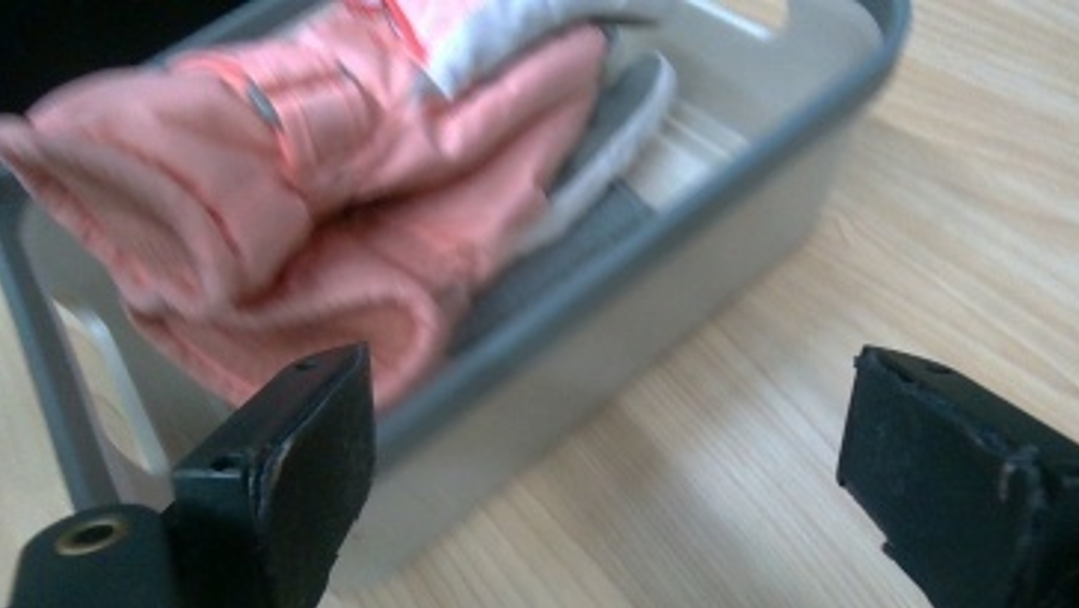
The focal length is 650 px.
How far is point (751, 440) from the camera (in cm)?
22.1
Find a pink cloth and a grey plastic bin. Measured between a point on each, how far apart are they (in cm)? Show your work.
Pink cloth: at (297, 223), depth ≈ 16.5 cm
Grey plastic bin: at (727, 185), depth ≈ 16.7 cm
Difference across the image ≈ 11.1 cm
Depth difference = 16.7 - 16.5 = 0.2 cm
Total distance = √(difference across the image² + depth difference²) = √(11.1² + 0.2²) = 11.1 cm
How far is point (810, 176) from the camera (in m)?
0.205
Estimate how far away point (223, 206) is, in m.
0.148
